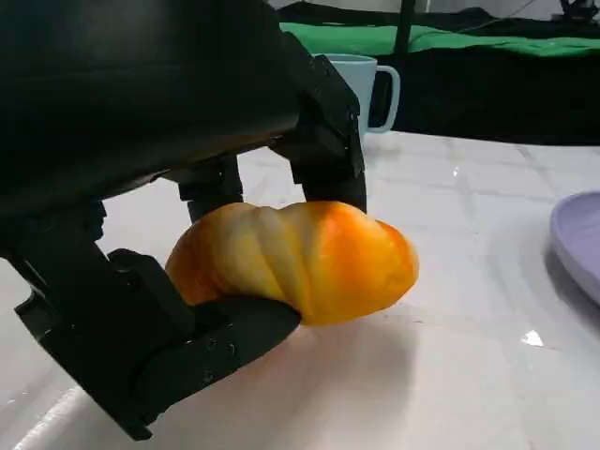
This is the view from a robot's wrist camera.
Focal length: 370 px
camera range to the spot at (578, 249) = 247 millimetres
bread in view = Yes
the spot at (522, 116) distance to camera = 591 millimetres
